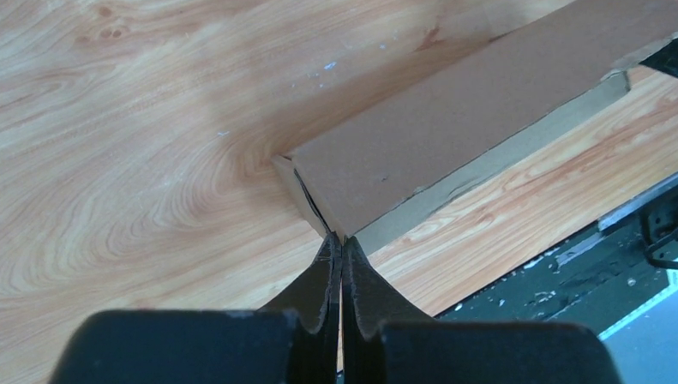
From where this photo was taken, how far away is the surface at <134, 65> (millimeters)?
206 millimeters

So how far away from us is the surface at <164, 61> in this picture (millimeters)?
210 millimeters

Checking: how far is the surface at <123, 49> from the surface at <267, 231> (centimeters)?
13 centimeters

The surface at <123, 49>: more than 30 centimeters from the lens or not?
no

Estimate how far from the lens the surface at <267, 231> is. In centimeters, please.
25 centimeters

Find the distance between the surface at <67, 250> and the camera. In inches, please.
8 inches

